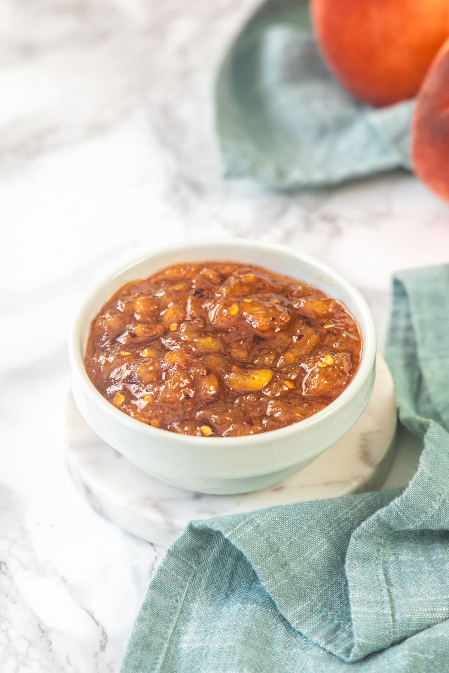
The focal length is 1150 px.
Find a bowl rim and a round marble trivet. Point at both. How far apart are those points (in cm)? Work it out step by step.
Bowl rim: at (227, 440), depth ≈ 38.3 cm
Round marble trivet: at (183, 506), depth ≈ 41.9 cm
Gap in the image plane ≈ 3.2 cm
Depth gap = 41.9 - 38.3 = 3.6 cm
Straight-line distance = √(gap in the image plane² + depth gap²) = √(3.2² + 3.6²) = 4.8 cm
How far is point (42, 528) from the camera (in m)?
0.429
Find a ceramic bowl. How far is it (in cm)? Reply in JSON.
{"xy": [225, 451], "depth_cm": 38.6}
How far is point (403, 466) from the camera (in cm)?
44.7
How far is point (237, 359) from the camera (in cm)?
41.8
